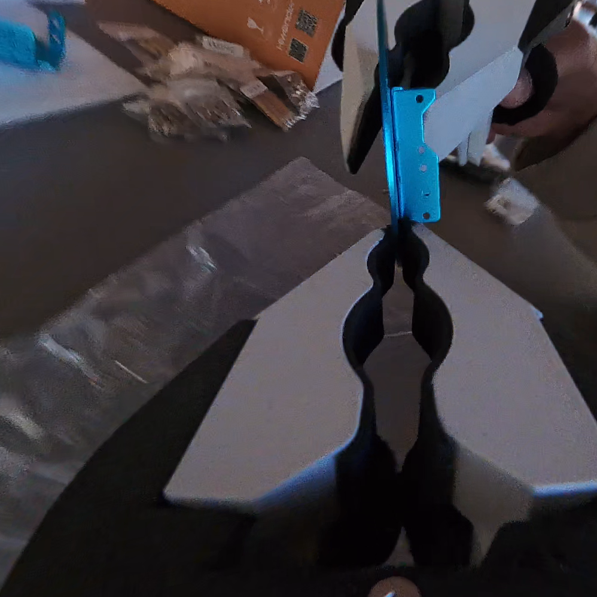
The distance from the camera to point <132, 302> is 23.6 centimetres.
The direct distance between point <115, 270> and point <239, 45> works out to 28.3 centimetres.
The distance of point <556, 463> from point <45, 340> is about 18.4 centimetres.
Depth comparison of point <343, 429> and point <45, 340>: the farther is point <45, 340>.
